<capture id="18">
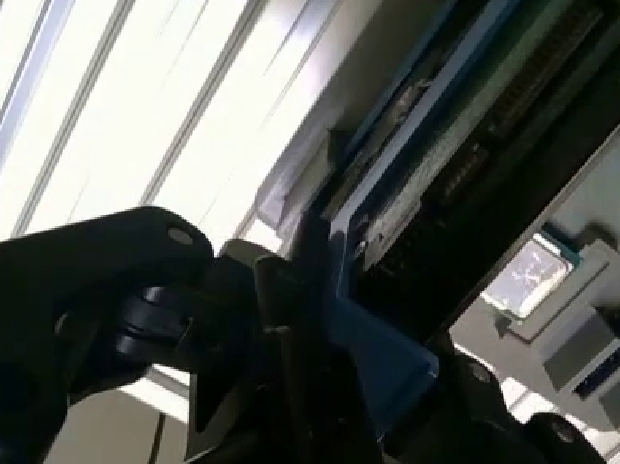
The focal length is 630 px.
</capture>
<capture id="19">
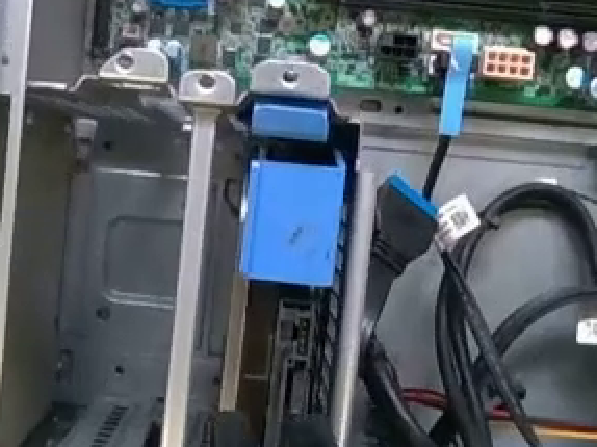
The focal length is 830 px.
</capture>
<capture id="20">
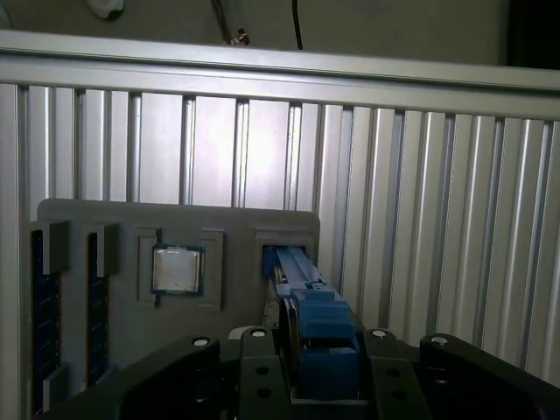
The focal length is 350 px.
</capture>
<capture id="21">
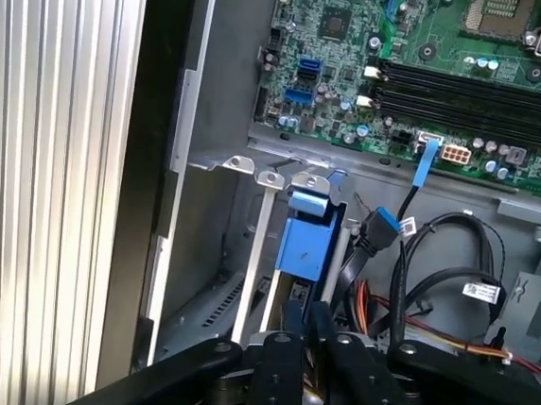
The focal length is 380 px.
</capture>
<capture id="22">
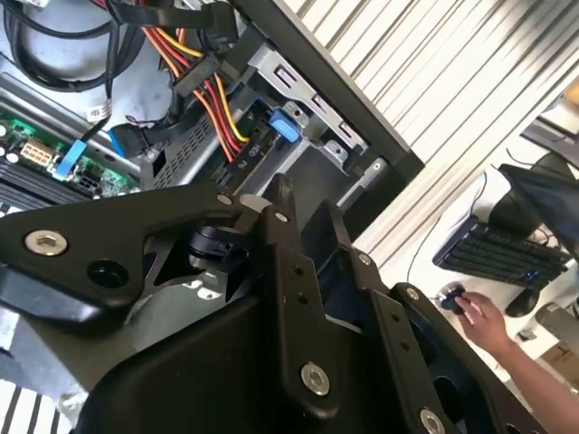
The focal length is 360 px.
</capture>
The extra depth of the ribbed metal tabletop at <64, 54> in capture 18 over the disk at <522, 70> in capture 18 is 12.1 centimetres.
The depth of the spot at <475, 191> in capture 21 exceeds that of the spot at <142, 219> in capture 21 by 11.8 centimetres.
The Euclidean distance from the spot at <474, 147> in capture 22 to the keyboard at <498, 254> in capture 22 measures 40.7 centimetres.
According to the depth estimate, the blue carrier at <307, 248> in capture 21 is 17.4 centimetres from the camera.
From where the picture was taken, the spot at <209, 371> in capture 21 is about 10.2 centimetres away.
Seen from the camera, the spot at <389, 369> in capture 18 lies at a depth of 11.2 centimetres.
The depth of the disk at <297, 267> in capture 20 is 18.9 centimetres.
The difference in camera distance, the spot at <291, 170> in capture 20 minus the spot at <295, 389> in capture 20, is 15.0 centimetres.
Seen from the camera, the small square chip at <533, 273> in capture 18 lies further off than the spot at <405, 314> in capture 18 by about 12.5 centimetres.
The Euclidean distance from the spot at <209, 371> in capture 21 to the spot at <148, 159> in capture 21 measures 10.1 centimetres.
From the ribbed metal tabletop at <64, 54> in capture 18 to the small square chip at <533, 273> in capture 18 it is 19.8 centimetres.
